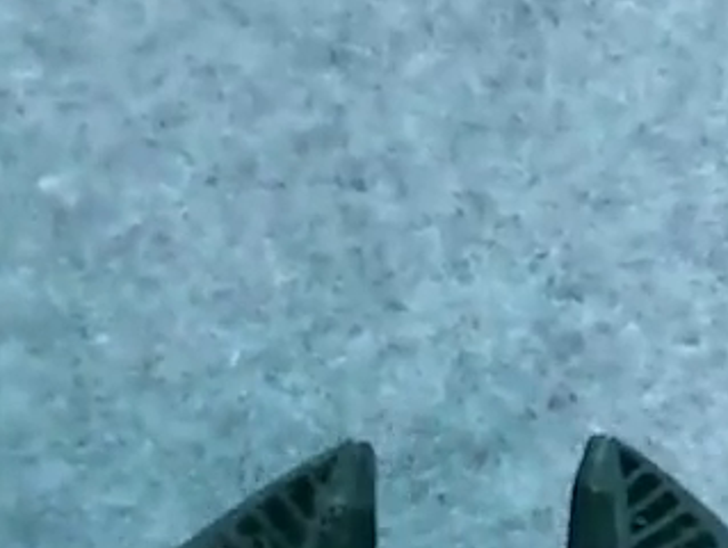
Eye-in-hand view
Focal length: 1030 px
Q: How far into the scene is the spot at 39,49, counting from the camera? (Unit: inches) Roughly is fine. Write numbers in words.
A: Five inches
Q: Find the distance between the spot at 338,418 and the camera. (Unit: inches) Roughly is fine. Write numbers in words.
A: Five inches
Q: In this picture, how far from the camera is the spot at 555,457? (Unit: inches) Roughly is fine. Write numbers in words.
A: Five inches
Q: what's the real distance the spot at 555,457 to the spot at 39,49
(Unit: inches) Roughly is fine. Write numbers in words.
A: Three inches
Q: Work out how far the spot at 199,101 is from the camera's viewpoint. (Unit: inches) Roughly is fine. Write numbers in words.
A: Five inches
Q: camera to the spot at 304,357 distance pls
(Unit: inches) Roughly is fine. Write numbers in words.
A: Five inches
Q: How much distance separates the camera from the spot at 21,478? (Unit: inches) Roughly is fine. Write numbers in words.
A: Five inches
